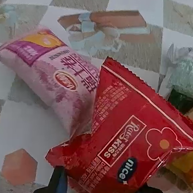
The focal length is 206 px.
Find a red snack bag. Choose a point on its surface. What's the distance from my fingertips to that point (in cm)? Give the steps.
Where the fingertips would meet: at (94, 172), depth ≈ 13.1 cm
Red snack bag: at (123, 143), depth ≈ 10.0 cm
Ahead = object depth - fingertip depth = 10.0 - 13.1 = -3.1 cm
Right of the fingertips ≈ 1.4 cm
Down from the fingertips ≈ -2.3 cm
Straight-line distance = √(ahead² + right² + down²) = √((-3.1)² + 1.4² + (-2.3)²) = 4.1 cm
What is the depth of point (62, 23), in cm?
20.2
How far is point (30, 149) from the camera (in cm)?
16.2
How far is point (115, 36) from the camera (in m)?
0.198
